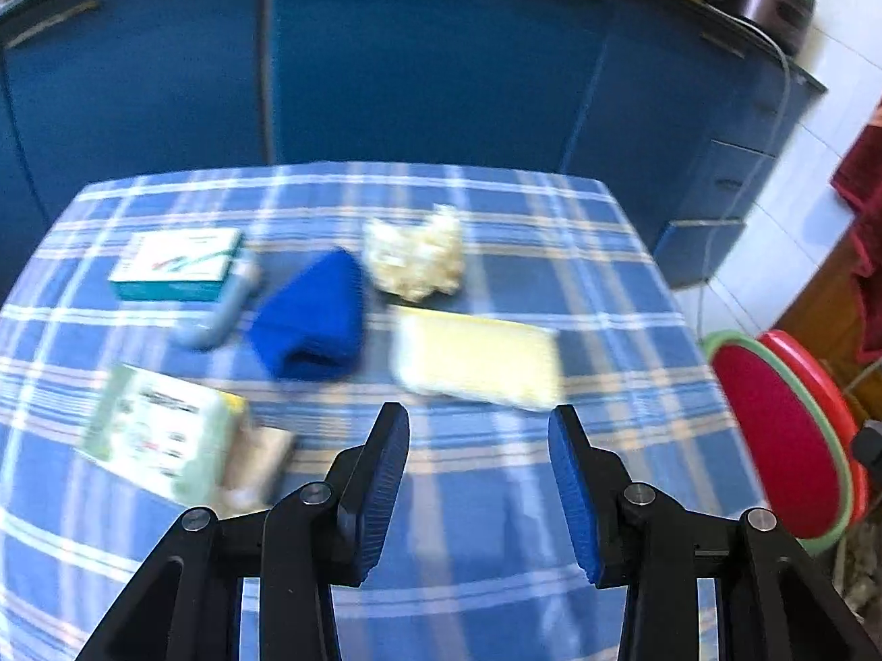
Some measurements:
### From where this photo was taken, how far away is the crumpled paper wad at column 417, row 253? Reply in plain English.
In this image, the depth of the crumpled paper wad at column 417, row 253 is roughly 0.23 m.

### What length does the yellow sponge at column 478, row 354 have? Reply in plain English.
Based on the photo, the length of the yellow sponge at column 478, row 354 is estimated at 0.09 m.

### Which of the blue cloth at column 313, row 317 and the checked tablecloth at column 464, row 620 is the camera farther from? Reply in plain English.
As for the blue cloth at column 313, row 317 and the checked tablecloth at column 464, row 620, the farther away is the blue cloth.

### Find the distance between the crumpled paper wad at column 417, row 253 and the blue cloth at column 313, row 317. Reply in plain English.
The distance of the crumpled paper wad at column 417, row 253 from the blue cloth at column 313, row 317 is about 0.07 m.

